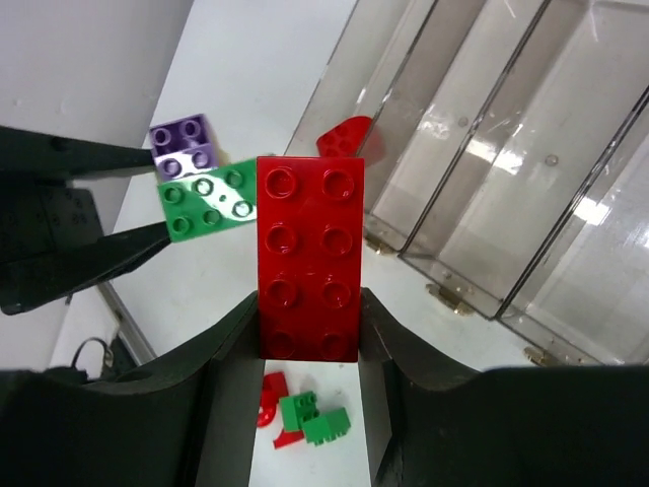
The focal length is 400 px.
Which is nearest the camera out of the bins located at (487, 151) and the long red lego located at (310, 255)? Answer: The long red lego is closer.
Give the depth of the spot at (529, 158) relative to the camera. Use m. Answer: That's 0.301 m.
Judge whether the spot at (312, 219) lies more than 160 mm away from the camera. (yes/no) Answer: no
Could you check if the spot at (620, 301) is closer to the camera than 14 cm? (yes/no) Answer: no
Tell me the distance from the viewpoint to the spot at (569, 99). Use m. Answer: The spot at (569, 99) sits about 0.287 m away.
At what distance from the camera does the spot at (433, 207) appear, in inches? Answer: 11.2 in from the camera.
